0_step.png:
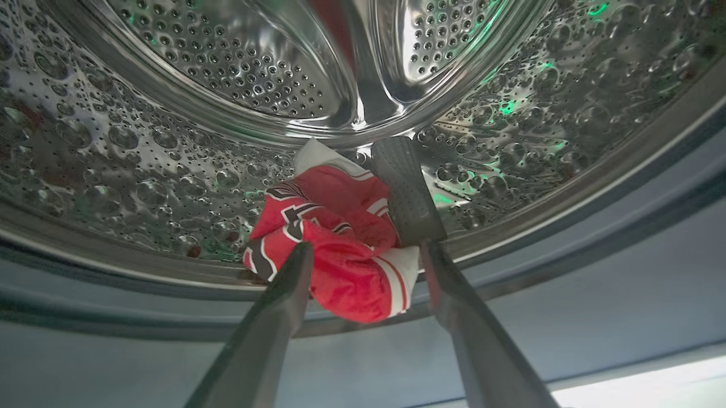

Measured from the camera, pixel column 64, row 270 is 13.3 cm away.
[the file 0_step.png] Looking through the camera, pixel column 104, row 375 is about 11.8 cm away.
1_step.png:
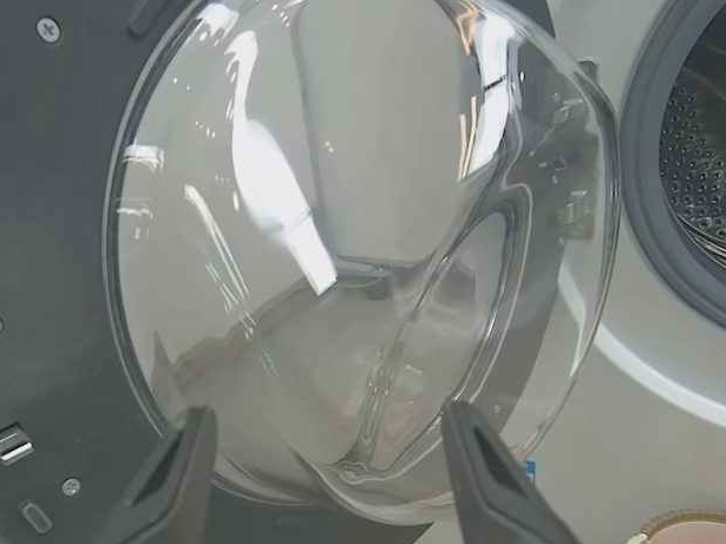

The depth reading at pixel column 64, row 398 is 20.8 cm.
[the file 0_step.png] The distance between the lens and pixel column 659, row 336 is 10.2 cm.
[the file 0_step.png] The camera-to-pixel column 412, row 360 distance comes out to 15.7 cm.
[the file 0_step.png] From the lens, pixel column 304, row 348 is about 16.7 cm away.
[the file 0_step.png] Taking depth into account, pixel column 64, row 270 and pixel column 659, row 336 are 27.0 cm apart.
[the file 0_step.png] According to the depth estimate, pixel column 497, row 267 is 16.2 cm from the camera.
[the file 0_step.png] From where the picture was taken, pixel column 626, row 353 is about 11.0 cm away.
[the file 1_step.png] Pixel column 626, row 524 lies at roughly 59.2 cm from the camera.
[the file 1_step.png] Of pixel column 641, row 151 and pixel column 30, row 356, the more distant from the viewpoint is pixel column 641, row 151.
